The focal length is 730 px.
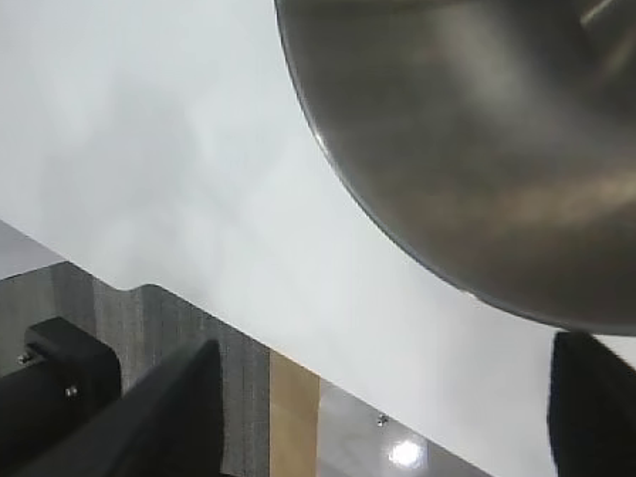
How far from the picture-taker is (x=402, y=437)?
1.236ft

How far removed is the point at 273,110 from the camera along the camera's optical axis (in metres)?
0.399

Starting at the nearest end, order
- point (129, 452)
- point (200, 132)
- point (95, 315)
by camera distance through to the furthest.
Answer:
point (129, 452) → point (200, 132) → point (95, 315)

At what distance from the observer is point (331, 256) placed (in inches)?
15.26

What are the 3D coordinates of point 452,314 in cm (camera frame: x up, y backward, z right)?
(-3.6, -34.4, 6.4)

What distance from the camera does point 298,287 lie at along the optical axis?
40.6 cm

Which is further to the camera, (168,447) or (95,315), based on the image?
(95,315)

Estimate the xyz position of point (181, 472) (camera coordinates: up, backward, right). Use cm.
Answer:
(-3.2, -10.3, -1.8)

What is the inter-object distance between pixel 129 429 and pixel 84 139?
0.455 m

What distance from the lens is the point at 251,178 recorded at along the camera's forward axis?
417mm

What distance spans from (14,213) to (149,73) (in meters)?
0.201

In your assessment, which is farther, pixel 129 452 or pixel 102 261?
pixel 102 261

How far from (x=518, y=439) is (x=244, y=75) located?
238 millimetres

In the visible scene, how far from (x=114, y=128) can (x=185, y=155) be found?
0.071 metres

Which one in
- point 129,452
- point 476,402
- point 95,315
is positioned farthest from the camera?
point 95,315

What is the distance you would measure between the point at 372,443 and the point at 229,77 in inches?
8.56

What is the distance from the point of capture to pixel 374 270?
371 mm

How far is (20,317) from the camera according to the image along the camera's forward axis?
2.288 metres

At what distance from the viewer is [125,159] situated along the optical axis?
19.27 inches

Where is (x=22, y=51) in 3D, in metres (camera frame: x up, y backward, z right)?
(0.138, -0.552, -0.217)

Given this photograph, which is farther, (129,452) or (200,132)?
(200,132)

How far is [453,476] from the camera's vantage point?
35.9 centimetres

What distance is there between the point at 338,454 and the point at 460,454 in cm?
8.3
